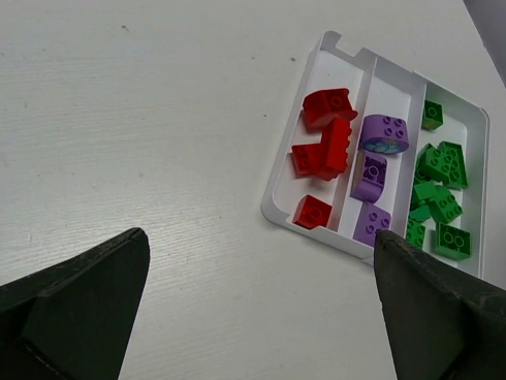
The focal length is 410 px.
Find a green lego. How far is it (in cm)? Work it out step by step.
Pixel: (450, 243)
Edge pixels: (433, 236), (471, 249)
Apparent span = sqrt((471 - 433)**2 + (249 - 236)**2) = 40 px
True span ~ 5.0 cm
Depth = focal length * true span / apparent span = 410 * 5.0 / 40 = 51.2 cm
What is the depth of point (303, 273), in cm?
43.3
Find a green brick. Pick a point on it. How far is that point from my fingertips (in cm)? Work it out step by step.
Where the fingertips would meet: at (259, 238), depth ~ 14.9 cm
Green brick: at (445, 210), depth ~ 50.1 cm
Forward = object depth - fingertip depth = 50.1 - 14.9 = 35.2 cm
Right of the fingertips ~ 21.8 cm
Down from the fingertips ~ 0.5 cm
Total distance = sqrt(forward**2 + right**2 + down**2) = sqrt(35.2**2 + 21.8**2 + 0.5**2) = 41.4 cm
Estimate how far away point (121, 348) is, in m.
0.123
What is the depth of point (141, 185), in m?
0.402
